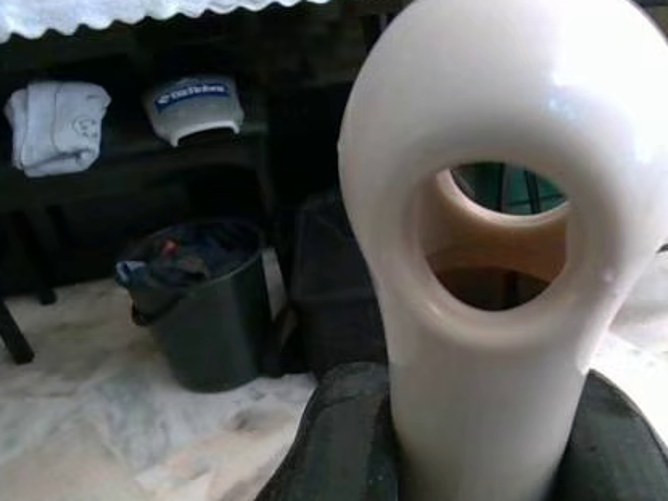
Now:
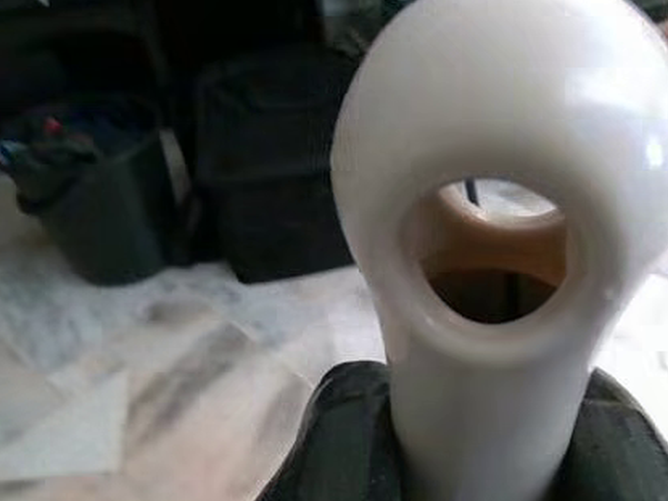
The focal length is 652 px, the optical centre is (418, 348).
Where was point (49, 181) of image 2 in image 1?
[160, 295]
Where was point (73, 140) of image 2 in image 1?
[185, 261]
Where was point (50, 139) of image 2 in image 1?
[166, 259]
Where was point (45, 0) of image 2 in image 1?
[175, 142]
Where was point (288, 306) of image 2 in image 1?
hidden
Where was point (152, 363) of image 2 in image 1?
[234, 469]
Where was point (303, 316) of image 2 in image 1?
hidden
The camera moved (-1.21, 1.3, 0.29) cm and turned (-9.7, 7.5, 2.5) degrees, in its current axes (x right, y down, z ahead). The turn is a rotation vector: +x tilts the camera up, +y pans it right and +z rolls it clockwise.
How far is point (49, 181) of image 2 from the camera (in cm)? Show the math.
Same point in image 1: (160, 295)
Lens distortion: small
Without the rotation = (160, 295) rotated by (9.7, -7.5, -2.5) degrees = (41, 188)
Shift in x = 41 − 49 = -8 px, too small to triangulate
Depth ≈ 104.4 cm
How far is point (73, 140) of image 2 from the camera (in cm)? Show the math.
Same point in image 1: (185, 261)
Lens distortion: small
Without the rotation = (185, 261) rotated by (9.7, -7.5, -2.5) degrees = (65, 149)
Shift in y = 149 − 140 = 9 px, too small to triangulate
Depth ≈ 105.5 cm
